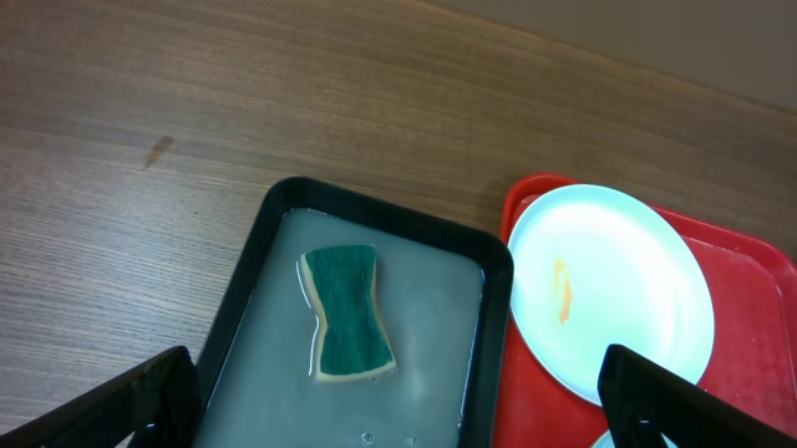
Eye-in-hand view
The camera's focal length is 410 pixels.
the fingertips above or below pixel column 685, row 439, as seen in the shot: above
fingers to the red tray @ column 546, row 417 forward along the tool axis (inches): 5
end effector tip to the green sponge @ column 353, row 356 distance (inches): 7
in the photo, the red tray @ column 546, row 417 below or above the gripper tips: below
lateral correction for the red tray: right
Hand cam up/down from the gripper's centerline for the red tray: down
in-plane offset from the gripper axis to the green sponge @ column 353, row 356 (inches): 1 left; 5 down
